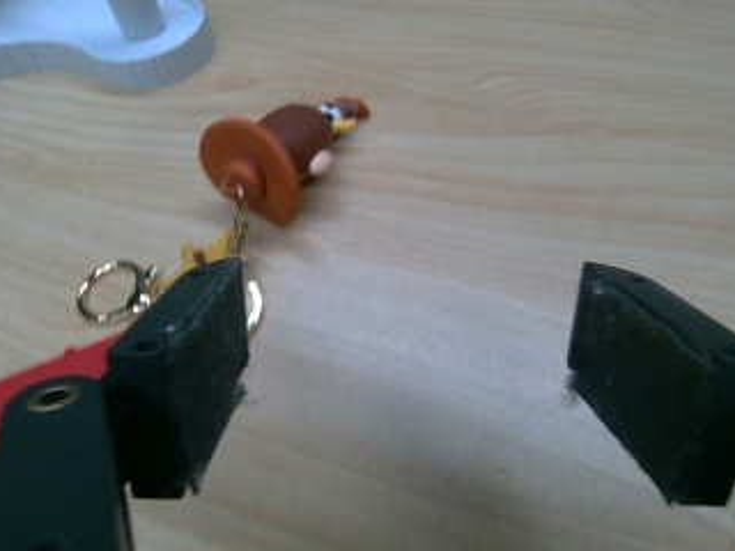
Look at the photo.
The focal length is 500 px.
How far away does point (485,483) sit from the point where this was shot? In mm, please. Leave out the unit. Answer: 131
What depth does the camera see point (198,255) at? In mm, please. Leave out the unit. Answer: 170
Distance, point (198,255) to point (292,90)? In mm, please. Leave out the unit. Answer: 92
